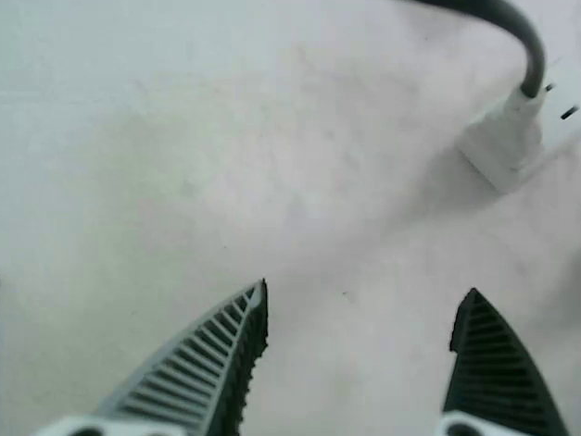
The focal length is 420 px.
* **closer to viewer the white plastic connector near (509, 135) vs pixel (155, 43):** the white plastic connector near (509, 135)
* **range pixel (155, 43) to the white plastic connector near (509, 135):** 18.3 cm
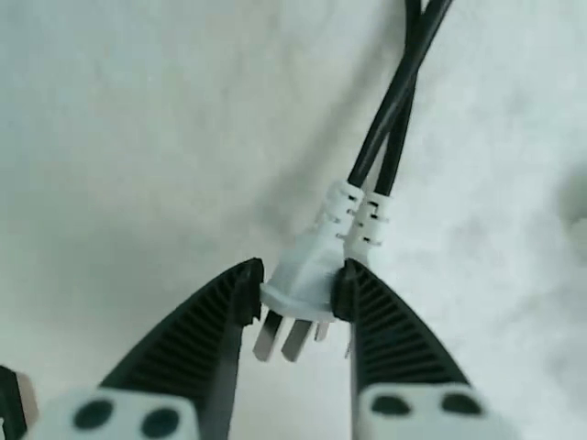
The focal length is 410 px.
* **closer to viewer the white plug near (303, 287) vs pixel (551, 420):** the white plug near (303, 287)
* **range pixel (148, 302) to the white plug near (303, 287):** 6.0 cm
